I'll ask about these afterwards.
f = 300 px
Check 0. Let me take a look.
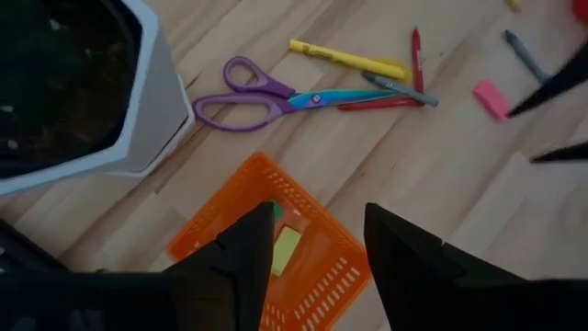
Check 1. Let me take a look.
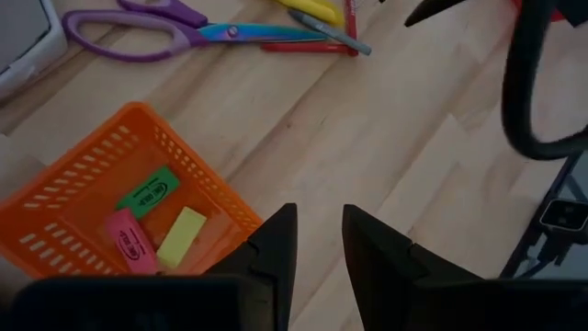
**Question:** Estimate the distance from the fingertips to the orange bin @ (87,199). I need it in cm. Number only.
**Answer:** 20.1

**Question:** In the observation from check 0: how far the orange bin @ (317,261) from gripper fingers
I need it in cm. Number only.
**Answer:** 21.7

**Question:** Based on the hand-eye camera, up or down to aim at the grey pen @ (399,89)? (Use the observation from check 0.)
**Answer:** up

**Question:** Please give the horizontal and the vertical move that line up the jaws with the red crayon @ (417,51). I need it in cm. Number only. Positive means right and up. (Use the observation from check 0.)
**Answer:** 12.5, 6.6

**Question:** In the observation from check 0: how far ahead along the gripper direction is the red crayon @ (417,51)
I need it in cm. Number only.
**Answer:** 25.9

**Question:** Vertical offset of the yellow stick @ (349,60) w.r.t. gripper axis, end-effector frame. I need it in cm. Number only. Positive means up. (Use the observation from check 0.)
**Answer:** 5.6

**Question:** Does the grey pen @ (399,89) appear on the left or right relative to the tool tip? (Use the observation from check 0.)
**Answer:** right

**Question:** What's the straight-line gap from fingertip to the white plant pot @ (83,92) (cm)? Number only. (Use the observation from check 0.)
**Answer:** 15.9

